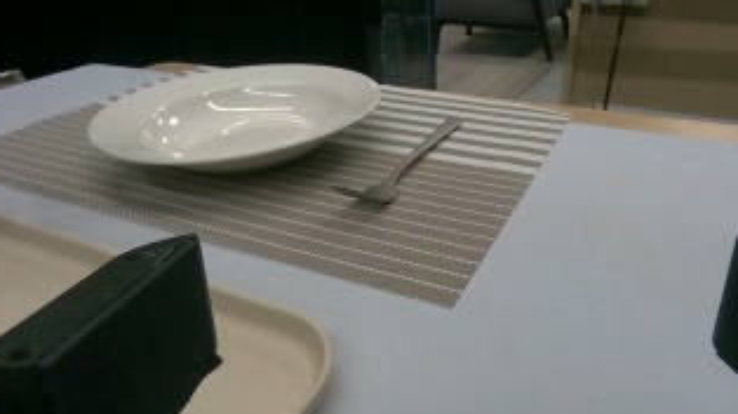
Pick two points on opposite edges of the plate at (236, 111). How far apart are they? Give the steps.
Real size ≈ 20.0 cm
Edges: (90, 128), (371, 110)
Size in pixels = √((371 - 90)² + (128 - 110)²) = 282 px
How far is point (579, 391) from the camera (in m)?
0.200
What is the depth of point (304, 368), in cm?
21.0
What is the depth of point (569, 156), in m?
0.380
